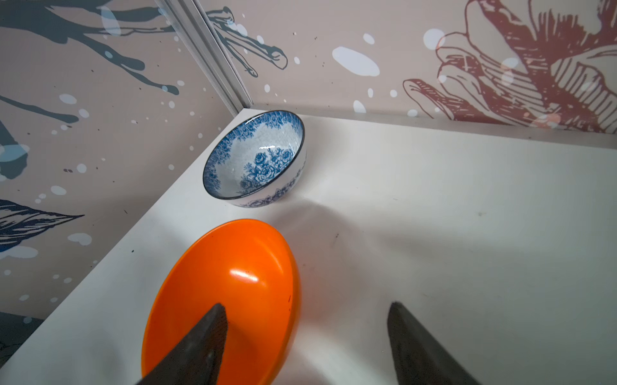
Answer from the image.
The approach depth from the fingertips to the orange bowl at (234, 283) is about 6.9 cm.
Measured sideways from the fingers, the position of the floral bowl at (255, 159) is 6.3 cm left.
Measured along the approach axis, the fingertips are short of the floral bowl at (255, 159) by 20.4 cm.
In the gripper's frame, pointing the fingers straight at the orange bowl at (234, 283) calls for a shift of 6.0 cm left and 6.1 cm down.
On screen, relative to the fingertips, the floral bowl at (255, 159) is higher.
